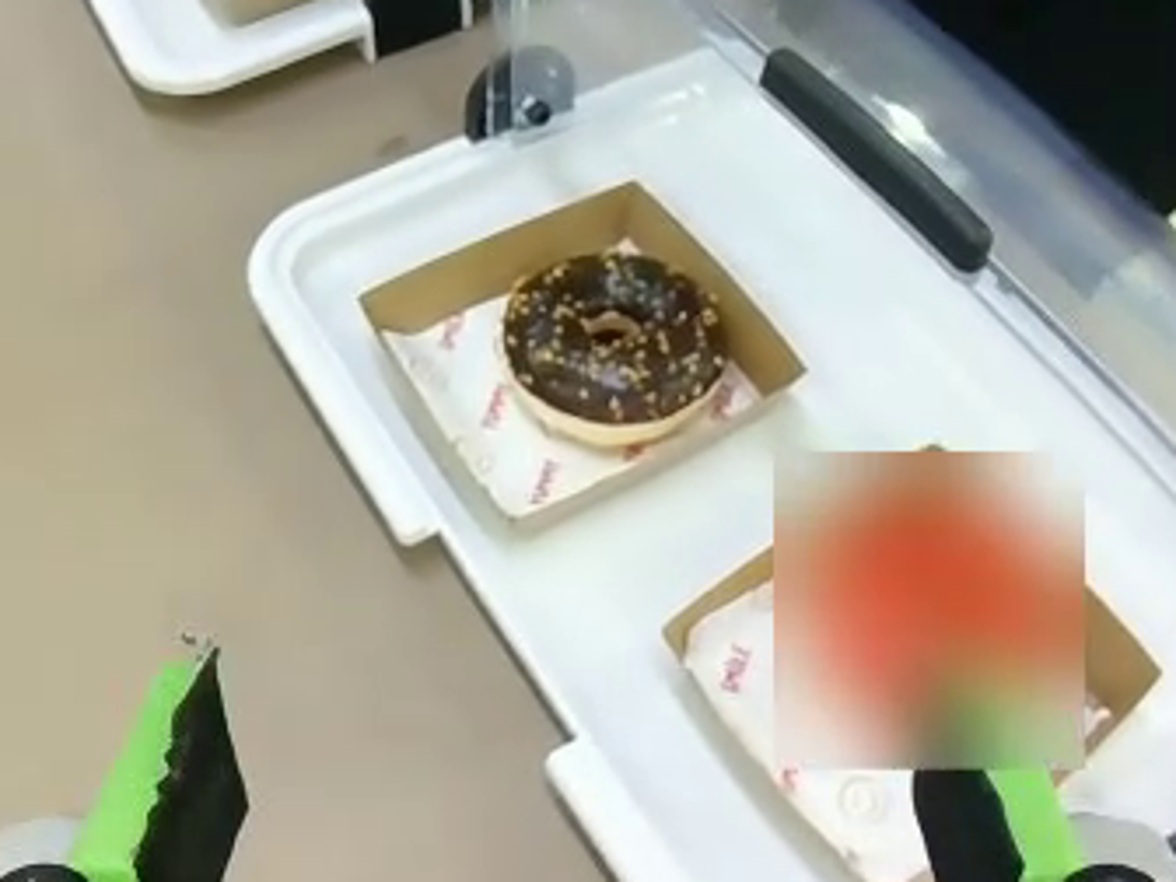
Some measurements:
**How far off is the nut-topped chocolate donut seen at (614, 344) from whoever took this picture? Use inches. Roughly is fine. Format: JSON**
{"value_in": 20}

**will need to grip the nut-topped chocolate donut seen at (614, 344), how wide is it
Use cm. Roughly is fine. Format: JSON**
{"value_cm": 9}

